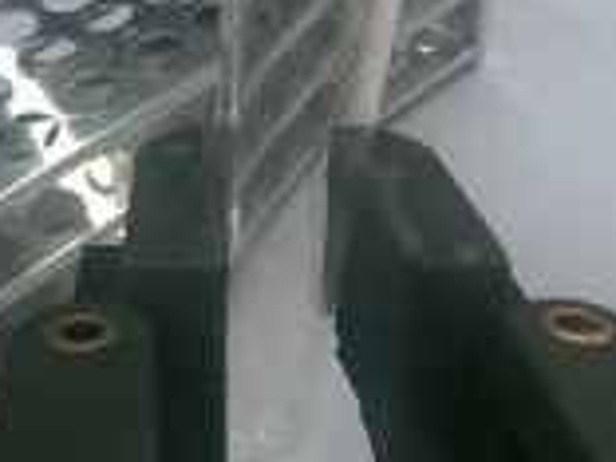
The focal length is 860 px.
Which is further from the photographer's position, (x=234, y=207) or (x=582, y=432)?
(x=234, y=207)

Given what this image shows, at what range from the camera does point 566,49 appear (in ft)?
1.15

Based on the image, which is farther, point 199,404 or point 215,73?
point 215,73

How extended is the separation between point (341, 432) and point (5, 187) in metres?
0.11

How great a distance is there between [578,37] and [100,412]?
330mm

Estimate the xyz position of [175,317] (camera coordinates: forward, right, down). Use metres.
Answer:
(0.077, -0.012, 0.008)

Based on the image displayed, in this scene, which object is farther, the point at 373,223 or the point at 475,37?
the point at 475,37

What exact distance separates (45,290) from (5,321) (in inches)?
0.57

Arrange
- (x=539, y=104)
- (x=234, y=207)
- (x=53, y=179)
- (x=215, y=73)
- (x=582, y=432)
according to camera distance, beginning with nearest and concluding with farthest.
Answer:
(x=582, y=432)
(x=234, y=207)
(x=53, y=179)
(x=215, y=73)
(x=539, y=104)

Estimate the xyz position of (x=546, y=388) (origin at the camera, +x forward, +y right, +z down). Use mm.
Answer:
(68, 18, 12)

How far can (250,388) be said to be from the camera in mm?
102

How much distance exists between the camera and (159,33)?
0.25m

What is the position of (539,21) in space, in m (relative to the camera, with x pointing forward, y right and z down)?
(0.362, 0.094, -0.086)

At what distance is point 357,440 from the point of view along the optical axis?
0.24m

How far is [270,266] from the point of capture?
0.294 feet

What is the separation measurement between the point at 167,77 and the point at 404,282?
0.17 metres

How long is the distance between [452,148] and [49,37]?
14.6cm

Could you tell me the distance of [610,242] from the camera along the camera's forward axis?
0.926 feet

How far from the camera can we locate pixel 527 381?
0.235 feet

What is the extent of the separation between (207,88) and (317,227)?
187 millimetres

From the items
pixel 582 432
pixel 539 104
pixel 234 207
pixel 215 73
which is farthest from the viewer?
pixel 539 104

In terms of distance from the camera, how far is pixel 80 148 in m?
0.22

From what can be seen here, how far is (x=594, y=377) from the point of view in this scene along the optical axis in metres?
0.07
